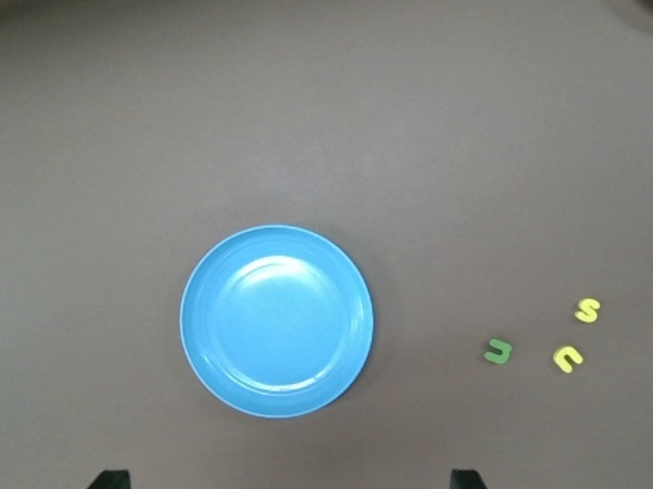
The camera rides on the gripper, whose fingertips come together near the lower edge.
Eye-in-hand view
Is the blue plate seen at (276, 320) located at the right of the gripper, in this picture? No
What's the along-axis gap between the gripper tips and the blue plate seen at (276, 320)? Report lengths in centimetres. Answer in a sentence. The approach depth from the fingertips to the blue plate seen at (276, 320) is about 40.6 cm.
